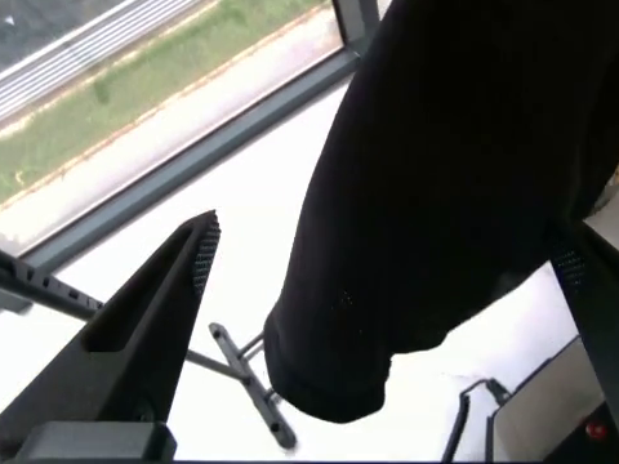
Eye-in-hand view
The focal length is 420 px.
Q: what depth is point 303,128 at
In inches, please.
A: About 56.8 in.
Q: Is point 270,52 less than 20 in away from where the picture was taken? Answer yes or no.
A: no
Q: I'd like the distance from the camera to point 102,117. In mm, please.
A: I'd say 1249 mm.
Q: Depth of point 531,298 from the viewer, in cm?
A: The depth is 100.4 cm.
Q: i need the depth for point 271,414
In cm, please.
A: That's 100.2 cm.
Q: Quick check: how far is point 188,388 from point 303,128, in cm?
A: Around 88.1 cm.
